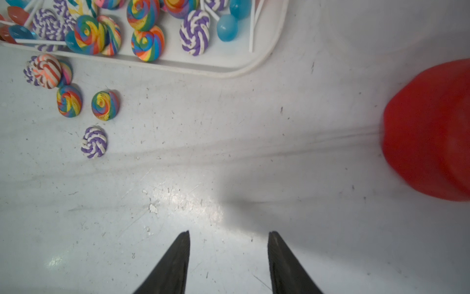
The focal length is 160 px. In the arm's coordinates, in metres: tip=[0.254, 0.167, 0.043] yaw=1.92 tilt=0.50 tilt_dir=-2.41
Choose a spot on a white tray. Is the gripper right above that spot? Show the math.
White tray: pixel (227, 60)
Going straight down, the gripper lands at: (237, 217)
Gap right in the image ≈ -0.007 m
Gap up in the image ≈ 0.109 m
Image right, in the arm's axes = (cos(yaw), sin(yaw)) = (cos(1.92), sin(1.92)) = (-0.342, 0.940)
Image up, in the arm's axes = (-sin(yaw), cos(yaw)) = (-0.940, -0.342)
Move = gap right × image right + gap up × image up = -0.007 × (-0.342, 0.940) + 0.109 × (-0.940, -0.342) = (-0.100, -0.044) m
Target = tip + move = (0.254, 0.167) + (-0.100, -0.044) = (0.154, 0.123) m
Length of the move = √((-0.100)² + (-0.044)²) = 0.109 m
Lined up (within 0.02 m)? 0.109 ≥ 0.02, so no
